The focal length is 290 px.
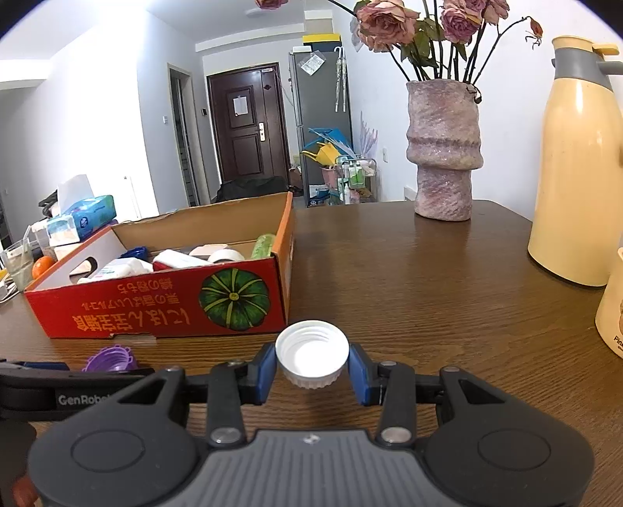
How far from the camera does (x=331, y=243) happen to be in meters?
0.404

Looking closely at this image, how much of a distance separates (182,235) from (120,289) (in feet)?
0.761

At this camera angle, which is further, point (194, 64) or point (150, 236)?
point (194, 64)

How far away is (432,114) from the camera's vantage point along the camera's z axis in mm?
368

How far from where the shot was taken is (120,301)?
22.3cm

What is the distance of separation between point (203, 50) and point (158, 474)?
506.7 cm

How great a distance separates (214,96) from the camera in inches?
148.13

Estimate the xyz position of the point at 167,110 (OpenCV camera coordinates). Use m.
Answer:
(-1.668, -1.966, 2.598)

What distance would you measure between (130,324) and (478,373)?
30.3 centimetres

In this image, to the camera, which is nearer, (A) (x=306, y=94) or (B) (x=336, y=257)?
(B) (x=336, y=257)

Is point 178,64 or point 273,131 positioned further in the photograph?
point 273,131

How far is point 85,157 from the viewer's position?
2.130 meters

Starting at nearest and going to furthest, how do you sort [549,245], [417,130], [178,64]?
[549,245] < [417,130] < [178,64]

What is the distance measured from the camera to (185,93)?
10.343 ft

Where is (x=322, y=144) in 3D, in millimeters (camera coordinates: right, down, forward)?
(90, -1277, 2481)

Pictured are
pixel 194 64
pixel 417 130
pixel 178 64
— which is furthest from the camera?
pixel 194 64

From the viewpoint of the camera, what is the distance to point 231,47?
10.789ft

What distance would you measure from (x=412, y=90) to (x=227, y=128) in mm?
4534

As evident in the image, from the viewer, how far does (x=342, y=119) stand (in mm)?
2619

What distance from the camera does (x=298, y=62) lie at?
2290mm

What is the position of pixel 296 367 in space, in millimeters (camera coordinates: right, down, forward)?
(-8, 42, 137)

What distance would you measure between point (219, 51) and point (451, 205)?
15.827 feet

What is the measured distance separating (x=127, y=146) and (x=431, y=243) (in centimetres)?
292.9
